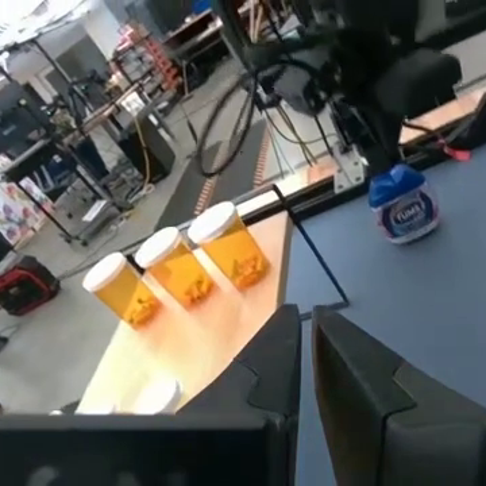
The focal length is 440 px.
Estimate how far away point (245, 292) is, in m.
0.381
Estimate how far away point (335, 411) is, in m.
0.080
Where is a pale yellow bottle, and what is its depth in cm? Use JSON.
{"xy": [218, 231], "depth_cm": 35.7}
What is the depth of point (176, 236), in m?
0.383
